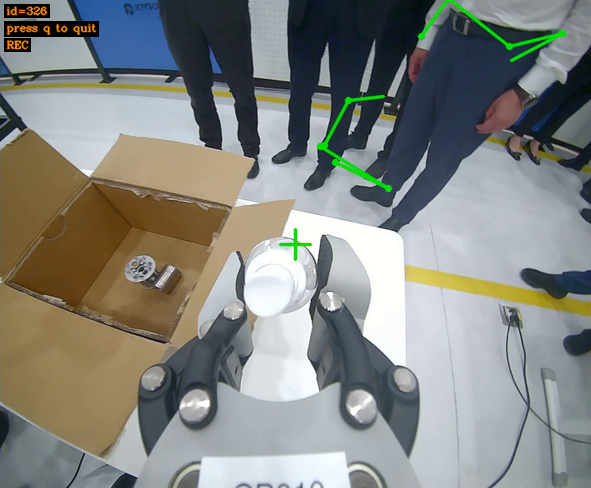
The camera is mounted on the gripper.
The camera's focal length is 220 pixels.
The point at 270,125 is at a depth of 1818 mm.
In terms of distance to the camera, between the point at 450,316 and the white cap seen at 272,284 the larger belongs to the point at 450,316.
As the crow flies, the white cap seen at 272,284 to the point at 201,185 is 355 mm.
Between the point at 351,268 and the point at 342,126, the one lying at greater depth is the point at 342,126.
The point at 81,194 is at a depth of 403 mm.
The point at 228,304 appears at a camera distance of 88 mm.
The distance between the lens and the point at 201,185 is 390 mm.
